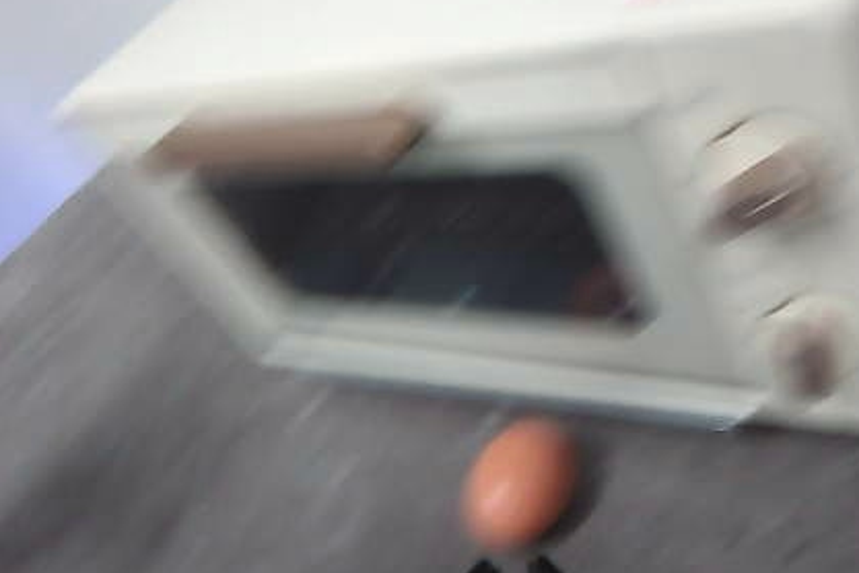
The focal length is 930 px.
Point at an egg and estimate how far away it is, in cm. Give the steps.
Location: (522, 475)
Edge pixels: (484, 449), (555, 521)
Size in the image = √((555 − 484)² + (521 − 449)²) = 101 px
Actual size ≈ 4.5 cm
Depth = focal length × actual size / size in the image = 930 × 4.5 / 101 = 41.4 cm
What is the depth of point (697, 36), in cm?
25.4
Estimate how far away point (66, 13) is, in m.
0.89
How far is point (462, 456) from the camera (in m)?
0.46
